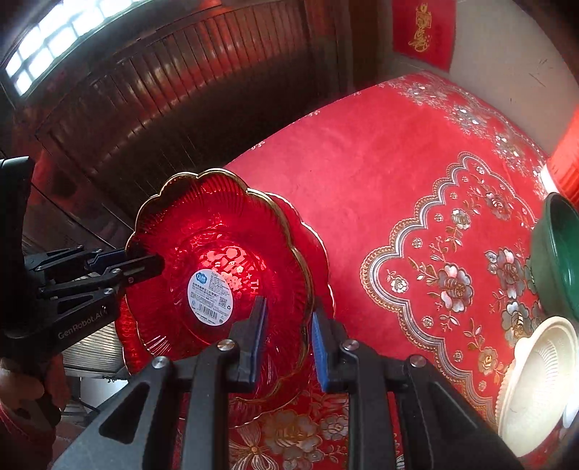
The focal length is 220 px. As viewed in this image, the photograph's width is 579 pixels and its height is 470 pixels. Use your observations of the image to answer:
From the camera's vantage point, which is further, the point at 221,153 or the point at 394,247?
the point at 221,153

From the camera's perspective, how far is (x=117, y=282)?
11.3 centimetres

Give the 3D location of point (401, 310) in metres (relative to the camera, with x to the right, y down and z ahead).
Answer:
(0.098, 0.057, 0.168)

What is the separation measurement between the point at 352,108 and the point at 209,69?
29.3cm

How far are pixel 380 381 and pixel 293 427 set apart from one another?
5.49 inches

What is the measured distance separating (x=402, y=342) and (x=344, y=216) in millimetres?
132

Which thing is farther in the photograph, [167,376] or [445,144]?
[445,144]

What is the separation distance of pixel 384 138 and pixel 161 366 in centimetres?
32.5

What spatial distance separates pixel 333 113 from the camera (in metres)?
0.30

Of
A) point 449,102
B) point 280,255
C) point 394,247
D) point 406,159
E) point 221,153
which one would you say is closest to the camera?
point 280,255

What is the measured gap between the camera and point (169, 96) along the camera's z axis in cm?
31.6

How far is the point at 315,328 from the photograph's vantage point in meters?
0.10

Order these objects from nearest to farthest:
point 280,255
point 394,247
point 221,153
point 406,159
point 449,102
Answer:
point 280,255, point 394,247, point 406,159, point 449,102, point 221,153

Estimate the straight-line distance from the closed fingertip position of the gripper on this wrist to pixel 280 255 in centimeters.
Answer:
3.3

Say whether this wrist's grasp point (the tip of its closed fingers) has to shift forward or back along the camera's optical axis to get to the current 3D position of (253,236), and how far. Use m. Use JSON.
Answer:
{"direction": "forward", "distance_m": 0.027}

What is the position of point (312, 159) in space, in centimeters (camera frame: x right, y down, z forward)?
(3.1, -10.5, 25.9)

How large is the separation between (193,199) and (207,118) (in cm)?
36.3

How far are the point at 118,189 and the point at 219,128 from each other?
26.7 centimetres

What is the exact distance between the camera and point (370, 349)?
7.5cm

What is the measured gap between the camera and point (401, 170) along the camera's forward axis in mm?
231

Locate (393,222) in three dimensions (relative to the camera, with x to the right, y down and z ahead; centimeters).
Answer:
(10.6, -2.3, 20.5)

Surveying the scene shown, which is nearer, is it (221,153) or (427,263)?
(427,263)

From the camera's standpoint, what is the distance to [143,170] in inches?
15.30

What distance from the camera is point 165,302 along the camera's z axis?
17.2 centimetres

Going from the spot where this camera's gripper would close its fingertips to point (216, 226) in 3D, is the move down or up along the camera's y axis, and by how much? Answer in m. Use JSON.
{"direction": "up", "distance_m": 0.051}

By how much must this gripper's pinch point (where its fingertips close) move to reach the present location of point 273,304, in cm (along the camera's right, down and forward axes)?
(-1.0, 0.3, 1.6)

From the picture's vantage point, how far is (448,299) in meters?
0.16
